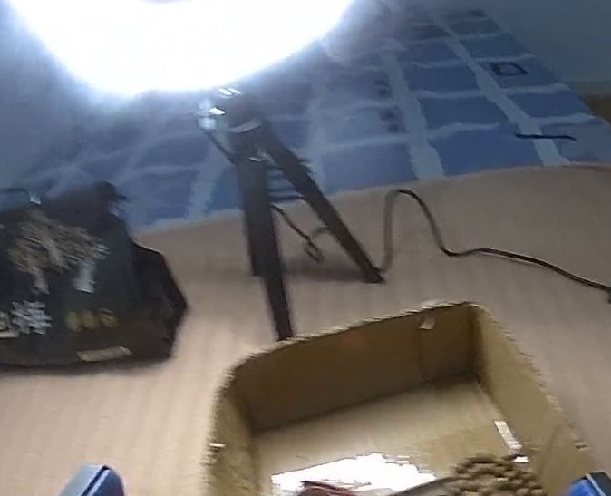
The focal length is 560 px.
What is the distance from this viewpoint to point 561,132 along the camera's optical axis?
67.5 centimetres

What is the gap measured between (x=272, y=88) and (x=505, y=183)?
23.54 inches

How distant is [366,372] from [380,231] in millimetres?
213

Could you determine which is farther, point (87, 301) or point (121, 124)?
point (121, 124)

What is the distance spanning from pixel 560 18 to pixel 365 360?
59.45 inches

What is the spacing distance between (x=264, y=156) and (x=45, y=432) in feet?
0.91

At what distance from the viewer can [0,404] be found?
439mm

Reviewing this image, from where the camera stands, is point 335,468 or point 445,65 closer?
point 335,468

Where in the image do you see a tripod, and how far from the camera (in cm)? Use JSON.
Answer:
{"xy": [272, 242], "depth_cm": 40.2}

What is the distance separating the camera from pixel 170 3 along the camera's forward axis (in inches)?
12.99

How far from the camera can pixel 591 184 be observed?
1.769 feet

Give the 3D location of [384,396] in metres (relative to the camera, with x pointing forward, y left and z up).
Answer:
(0.358, -0.052, -0.098)

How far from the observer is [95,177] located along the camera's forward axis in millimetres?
870

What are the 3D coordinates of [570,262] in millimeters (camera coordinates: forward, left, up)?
(442, -227, -9)

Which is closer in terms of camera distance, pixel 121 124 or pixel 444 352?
pixel 444 352

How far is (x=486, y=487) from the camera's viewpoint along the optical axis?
28.4 cm

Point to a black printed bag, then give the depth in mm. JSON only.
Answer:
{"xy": [54, 283], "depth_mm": 435}

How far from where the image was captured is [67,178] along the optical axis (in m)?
0.91

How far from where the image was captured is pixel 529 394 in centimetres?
28.1
